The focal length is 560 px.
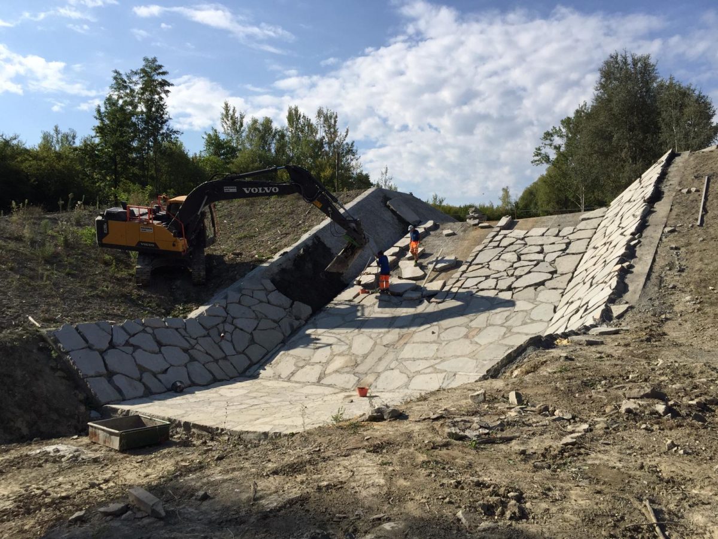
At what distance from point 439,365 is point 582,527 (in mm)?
6336

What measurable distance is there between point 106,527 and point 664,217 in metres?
11.0

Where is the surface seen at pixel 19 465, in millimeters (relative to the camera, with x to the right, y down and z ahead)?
(-3593, 2067, 5953)

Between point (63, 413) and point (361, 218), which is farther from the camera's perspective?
point (361, 218)

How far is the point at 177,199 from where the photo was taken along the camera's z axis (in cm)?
1266

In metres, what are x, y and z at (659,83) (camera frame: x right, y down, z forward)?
(13.15, -8.14, 24.66)

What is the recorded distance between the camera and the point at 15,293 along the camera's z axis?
1027 cm

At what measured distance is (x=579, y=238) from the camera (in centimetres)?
1342

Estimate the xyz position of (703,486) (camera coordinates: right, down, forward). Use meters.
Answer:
(2.23, 1.40, 3.64)

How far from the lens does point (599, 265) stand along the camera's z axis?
35.1 feet

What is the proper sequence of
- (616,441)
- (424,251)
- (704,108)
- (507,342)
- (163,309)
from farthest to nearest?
(704,108) > (424,251) > (163,309) > (507,342) > (616,441)

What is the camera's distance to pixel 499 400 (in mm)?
5660

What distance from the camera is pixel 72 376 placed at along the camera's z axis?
878 cm

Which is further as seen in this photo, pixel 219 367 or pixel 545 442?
pixel 219 367

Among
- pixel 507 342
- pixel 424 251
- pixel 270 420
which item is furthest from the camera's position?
pixel 424 251

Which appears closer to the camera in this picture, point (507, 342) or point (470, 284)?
point (507, 342)

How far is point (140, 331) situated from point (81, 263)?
3.21 metres

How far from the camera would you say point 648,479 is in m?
3.78

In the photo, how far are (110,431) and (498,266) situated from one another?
30.0 ft

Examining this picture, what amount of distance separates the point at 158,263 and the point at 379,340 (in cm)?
522

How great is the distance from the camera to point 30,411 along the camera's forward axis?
7922 millimetres

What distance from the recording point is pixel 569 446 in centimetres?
439

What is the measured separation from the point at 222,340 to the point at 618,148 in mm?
21299
